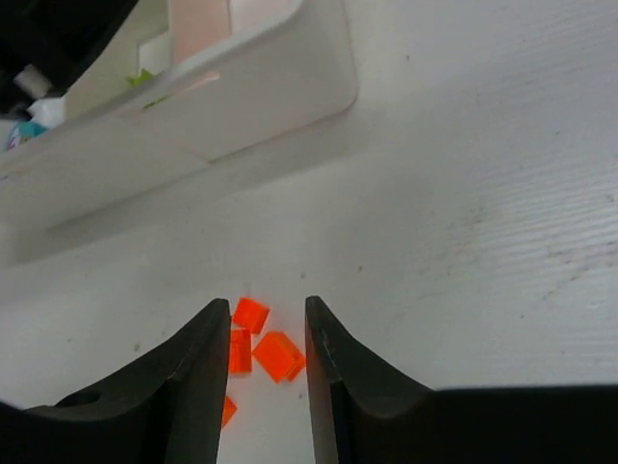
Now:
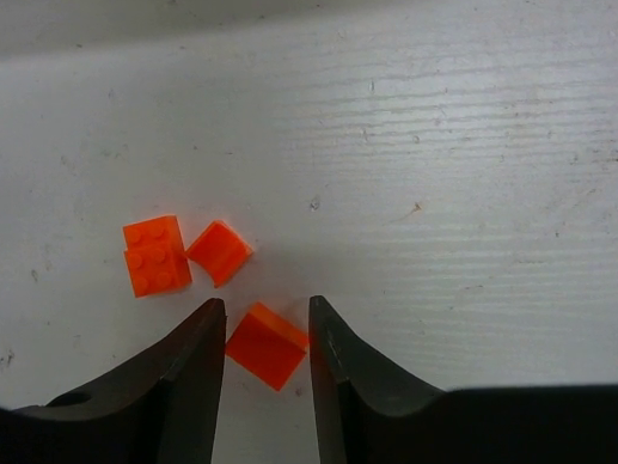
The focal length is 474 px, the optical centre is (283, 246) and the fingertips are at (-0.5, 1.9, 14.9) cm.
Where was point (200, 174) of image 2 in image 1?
[243, 265]
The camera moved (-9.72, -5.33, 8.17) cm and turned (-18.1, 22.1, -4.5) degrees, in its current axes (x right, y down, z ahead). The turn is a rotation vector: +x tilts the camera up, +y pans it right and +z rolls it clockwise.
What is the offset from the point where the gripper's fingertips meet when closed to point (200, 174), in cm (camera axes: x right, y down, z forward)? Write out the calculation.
In image 1: (243, 265)
Lens distortion: small
Without the rotation = (243, 265) rotated by (18.1, -22.1, 4.5) degrees = (39, 91)
Parallax in x = 39 - 200 = -161 px
Pixels from centre = 39 - 283 = -244 px
Depth = (focal length * move right - pixels from centre * move ahead) / parallax = (474 * (-9.72) - (-244) * 8.17) / (-161) = (-4607.28 - (-1993.48)) / (-161) = -2613.8 / (-161) = 16.2 cm
Right of the camera = (x - centre x) * depth / focal length = (200 - 283) * 16.2 / 474 = -2.8 cm
Down from the camera = (y - centre y) * depth / focal length = (174 - 246) * 16.2 / 474 = -2.5 cm
From the fingertips = (right, down, depth) - fingertips = (-2.8, -2.5, 16.2) - (-0.5, 1.9, 14.9) = (-2.3, -4.4, 1.3) cm
Between the fingers? no
